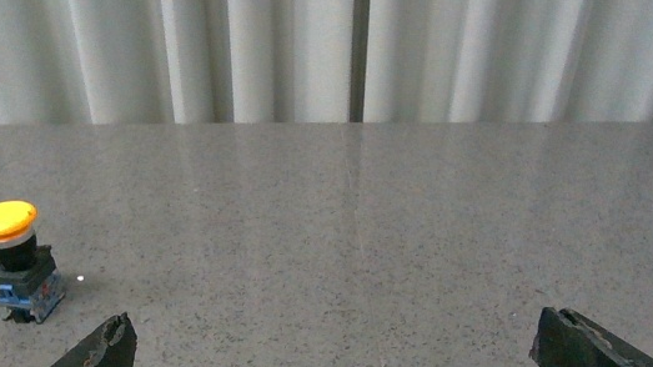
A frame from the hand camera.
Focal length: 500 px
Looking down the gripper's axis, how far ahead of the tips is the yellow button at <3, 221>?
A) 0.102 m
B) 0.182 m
B)
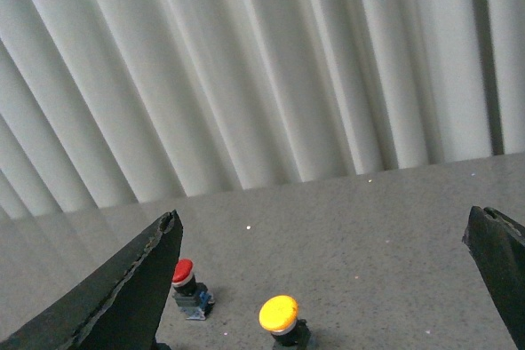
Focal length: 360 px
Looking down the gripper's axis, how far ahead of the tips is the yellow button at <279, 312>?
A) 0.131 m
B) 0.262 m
A)
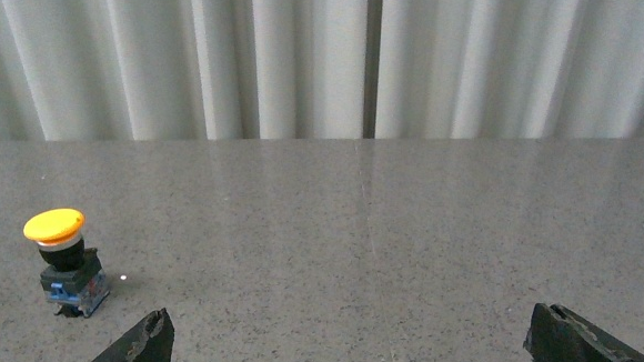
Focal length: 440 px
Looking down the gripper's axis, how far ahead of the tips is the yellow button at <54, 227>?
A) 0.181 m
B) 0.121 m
A)
